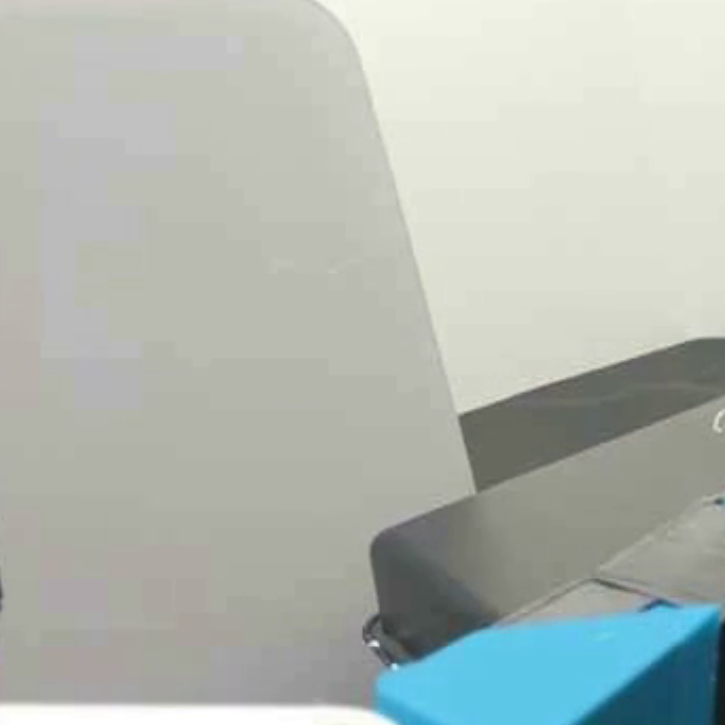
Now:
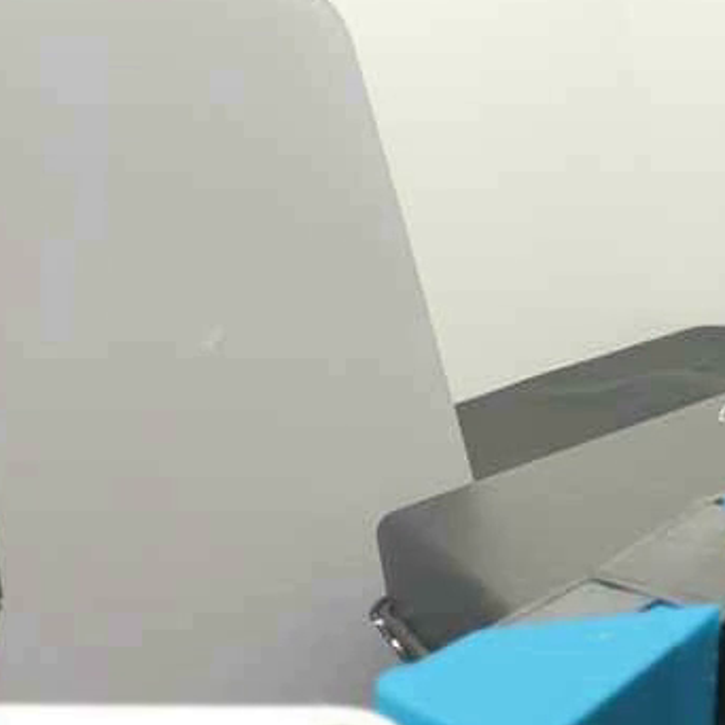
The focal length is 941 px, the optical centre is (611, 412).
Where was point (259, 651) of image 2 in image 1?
[257, 663]
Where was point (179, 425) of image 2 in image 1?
[178, 434]
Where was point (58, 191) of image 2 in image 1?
[60, 199]
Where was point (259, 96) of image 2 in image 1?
[263, 105]
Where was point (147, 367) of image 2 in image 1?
[147, 376]
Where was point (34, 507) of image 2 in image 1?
[32, 516]
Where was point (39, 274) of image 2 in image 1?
[39, 282]
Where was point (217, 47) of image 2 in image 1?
[221, 56]
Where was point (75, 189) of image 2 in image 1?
[77, 197]
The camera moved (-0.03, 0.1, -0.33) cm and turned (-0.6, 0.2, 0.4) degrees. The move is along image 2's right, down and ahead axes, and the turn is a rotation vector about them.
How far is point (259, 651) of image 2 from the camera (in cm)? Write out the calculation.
Match in image 1: (257, 663)
Lens distortion: small
Corrected for the turn = (257, 663) rotated by (0.6, -0.2, -0.4) degrees = (256, 655)
Shift in y = 655 - 651 = 4 px, too small to triangulate
Depth by eye ≈ 45.5 cm
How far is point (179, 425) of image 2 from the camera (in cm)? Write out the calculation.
Match in image 1: (178, 434)
Lens distortion: small
Corrected for the turn = (178, 434) rotated by (0.6, -0.2, -0.4) degrees = (174, 427)
Shift in x = 174 - 179 = -5 px, too small to triangulate
Depth by eye ≈ 43.1 cm
